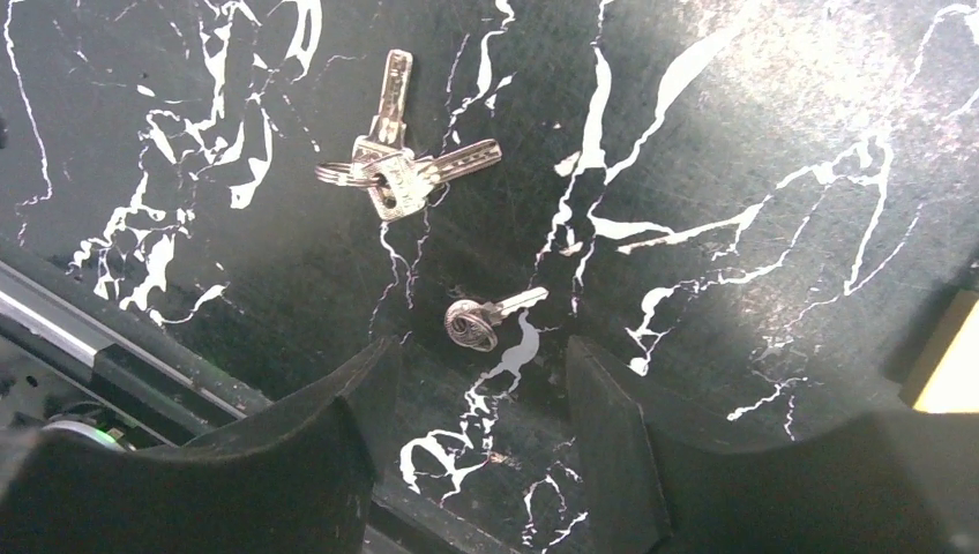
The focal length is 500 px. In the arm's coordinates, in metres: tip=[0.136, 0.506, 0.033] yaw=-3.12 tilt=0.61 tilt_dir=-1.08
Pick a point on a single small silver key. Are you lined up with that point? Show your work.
Single small silver key: at (480, 321)
Spot straight below the gripper: (475, 326)
Gap right in the picture: about 0.001 m
Gap up in the picture: about 0.002 m
Picture right, in the arm's axes = (cos(yaw), sin(yaw)) = (cos(-3.12), sin(-3.12)) = (-1.000, -0.022)
Picture up, in the arm's axes = (-sin(yaw), cos(yaw)) = (0.022, -1.000)
Move = gap right * picture right + gap up * picture up = 0.001 * (-1.000, -0.022) + 0.002 * (0.022, -1.000) = (-0.001, -0.002) m
Goal = tip + move = (0.136, 0.506) + (-0.001, -0.002) = (0.135, 0.504) m
Distance to move = sqrt((-0.001)^2 + (-0.002)^2) = 0.002 m
Lined up (within 0.02 m)? 0.002 < 0.02, so yes
